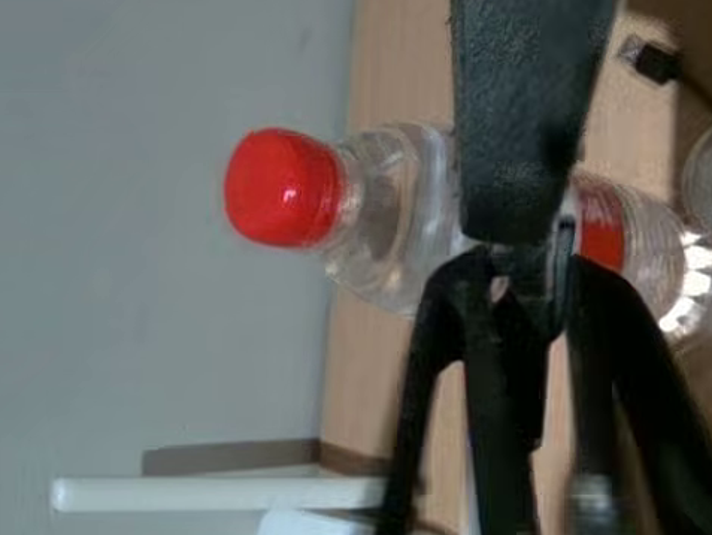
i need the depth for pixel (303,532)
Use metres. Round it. Approximately 0.52 m.
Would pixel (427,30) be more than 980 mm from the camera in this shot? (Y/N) N.
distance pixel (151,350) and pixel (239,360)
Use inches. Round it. Approximately 2 in.
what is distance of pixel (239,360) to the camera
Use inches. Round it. Approximately 20 in.
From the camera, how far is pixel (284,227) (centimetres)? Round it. Approximately 29 cm.
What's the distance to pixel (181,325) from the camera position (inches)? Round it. Approximately 20 in.
